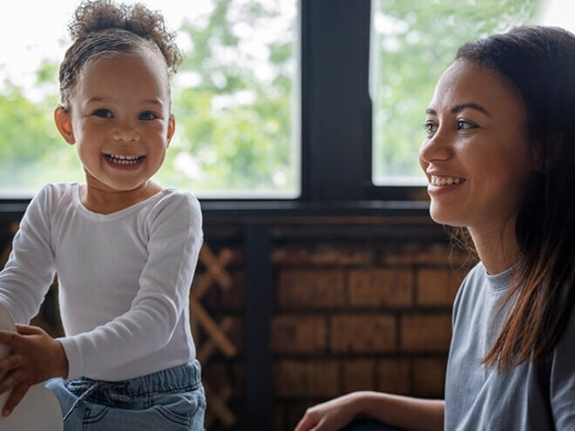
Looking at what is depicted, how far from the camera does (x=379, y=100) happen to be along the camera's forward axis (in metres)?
2.63

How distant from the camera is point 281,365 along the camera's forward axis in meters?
2.60

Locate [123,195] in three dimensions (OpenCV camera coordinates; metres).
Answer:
(-0.24, -0.03, 1.06)

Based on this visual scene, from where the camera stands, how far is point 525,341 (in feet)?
3.22

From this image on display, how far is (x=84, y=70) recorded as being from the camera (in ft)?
3.26

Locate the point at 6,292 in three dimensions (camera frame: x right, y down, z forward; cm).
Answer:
(-39, 11, 102)

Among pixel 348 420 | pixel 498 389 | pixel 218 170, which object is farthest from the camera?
pixel 218 170

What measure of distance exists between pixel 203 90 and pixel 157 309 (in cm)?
168

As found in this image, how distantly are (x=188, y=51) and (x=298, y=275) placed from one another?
2.83ft

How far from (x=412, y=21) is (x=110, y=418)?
2.00m

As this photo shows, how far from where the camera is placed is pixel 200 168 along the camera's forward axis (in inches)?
96.8

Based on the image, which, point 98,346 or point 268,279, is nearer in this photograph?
point 98,346

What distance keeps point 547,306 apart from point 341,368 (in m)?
1.70

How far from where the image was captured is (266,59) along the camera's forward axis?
8.44 ft

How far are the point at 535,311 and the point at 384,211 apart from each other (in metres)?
1.57

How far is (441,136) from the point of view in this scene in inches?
43.5

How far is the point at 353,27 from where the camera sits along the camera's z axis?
2.58m

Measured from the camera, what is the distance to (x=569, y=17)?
239 centimetres

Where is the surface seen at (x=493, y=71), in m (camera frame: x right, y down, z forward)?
(0.30, -0.21, 1.07)

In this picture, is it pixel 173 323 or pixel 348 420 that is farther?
pixel 348 420

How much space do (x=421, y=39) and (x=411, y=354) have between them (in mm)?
1134

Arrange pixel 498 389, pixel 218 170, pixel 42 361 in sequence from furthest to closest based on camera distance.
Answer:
pixel 218 170 → pixel 498 389 → pixel 42 361

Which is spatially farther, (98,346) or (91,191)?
(91,191)
